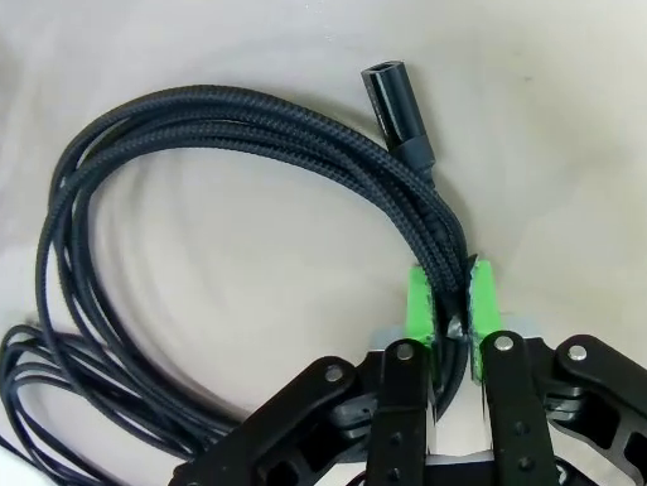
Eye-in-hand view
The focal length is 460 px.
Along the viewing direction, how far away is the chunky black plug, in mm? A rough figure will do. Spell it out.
One hundred twenty-nine millimetres
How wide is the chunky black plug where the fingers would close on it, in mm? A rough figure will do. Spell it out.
Twelve millimetres
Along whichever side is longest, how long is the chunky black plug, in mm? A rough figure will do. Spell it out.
Thirty-four millimetres
